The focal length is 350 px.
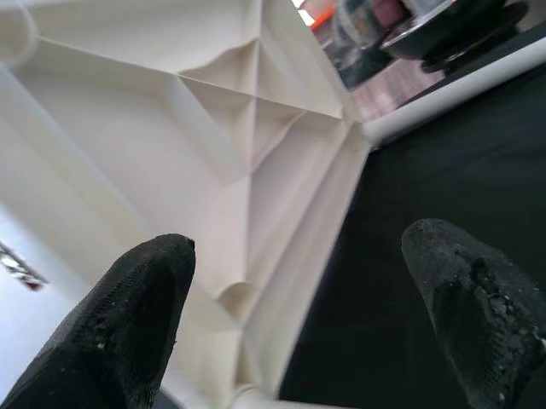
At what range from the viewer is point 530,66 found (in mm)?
452

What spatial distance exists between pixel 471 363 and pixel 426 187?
0.347m

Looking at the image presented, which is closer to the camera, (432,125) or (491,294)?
(491,294)

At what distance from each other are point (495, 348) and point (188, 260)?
0.073 m

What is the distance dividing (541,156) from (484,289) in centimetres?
32.2

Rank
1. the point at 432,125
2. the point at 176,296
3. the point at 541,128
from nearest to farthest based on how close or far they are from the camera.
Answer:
the point at 176,296 → the point at 541,128 → the point at 432,125

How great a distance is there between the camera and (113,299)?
0.212ft

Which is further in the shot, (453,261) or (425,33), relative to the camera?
(425,33)

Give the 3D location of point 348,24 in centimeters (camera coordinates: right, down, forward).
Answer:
(24.9, -57.8, 112.9)

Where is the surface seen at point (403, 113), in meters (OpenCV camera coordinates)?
(0.204, -0.135, 0.536)

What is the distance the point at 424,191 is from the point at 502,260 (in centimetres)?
33.7

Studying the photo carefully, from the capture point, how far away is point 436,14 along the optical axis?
84.3cm

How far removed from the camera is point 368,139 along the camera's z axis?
1.810 ft

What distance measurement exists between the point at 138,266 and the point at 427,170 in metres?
0.408

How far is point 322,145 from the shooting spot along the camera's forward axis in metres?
0.429

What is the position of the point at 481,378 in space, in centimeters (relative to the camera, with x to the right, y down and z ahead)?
(4.1, 3.5, 6.7)

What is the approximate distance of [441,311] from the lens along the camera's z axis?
0.081m

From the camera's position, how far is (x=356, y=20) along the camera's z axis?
1118mm

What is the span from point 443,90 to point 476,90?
0.142ft

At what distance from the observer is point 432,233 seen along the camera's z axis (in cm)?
8.9

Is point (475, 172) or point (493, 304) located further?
point (475, 172)

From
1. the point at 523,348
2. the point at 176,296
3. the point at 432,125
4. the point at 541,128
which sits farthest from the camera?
the point at 432,125

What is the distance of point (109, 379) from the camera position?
2.37 inches
